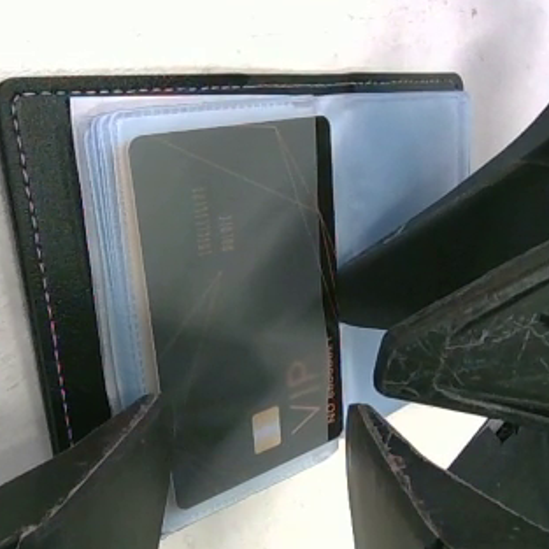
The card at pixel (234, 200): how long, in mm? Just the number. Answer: 87
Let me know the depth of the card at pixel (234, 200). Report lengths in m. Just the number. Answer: 0.159
